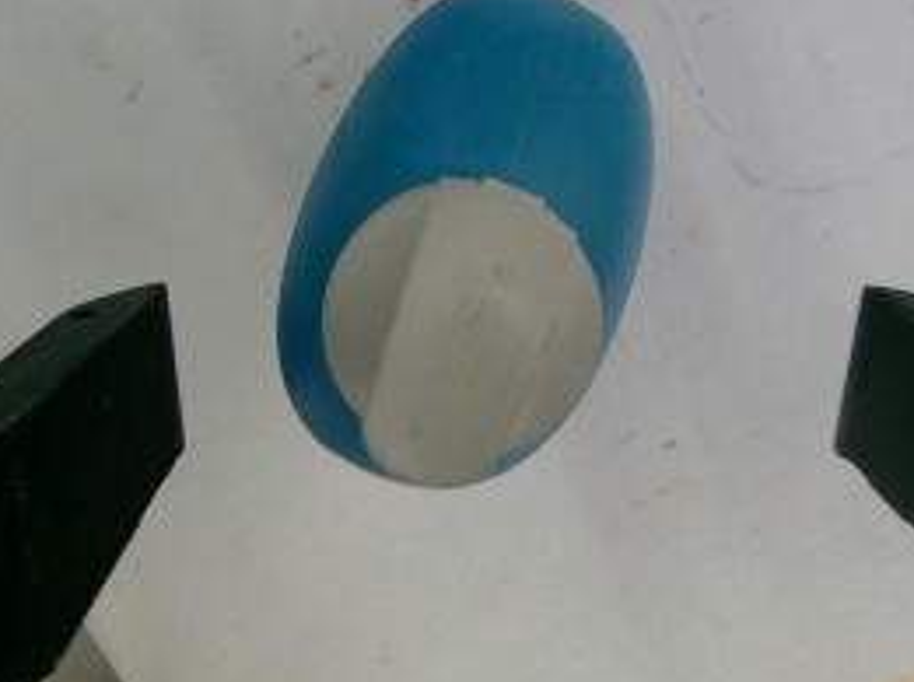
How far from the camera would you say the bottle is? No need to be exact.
3 inches
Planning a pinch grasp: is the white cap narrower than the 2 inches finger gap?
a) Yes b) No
a
